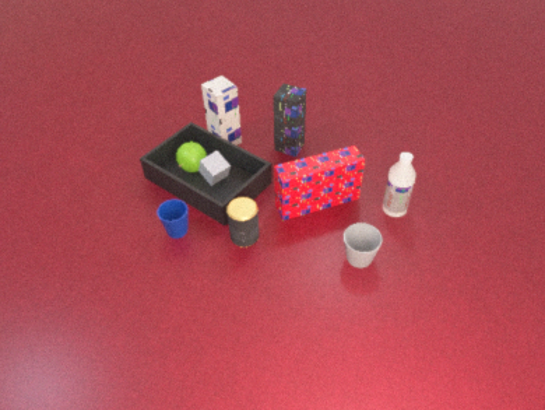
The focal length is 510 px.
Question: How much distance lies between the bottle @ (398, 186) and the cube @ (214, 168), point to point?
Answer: Around 0.5 m.

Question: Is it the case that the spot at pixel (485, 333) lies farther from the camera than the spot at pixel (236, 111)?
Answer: No.

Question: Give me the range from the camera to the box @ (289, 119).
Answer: Around 1.4 m.

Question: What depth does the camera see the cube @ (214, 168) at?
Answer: Around 1.4 m.

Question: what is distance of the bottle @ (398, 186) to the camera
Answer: Around 1.3 m.

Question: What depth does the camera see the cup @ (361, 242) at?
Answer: Around 1.3 m.

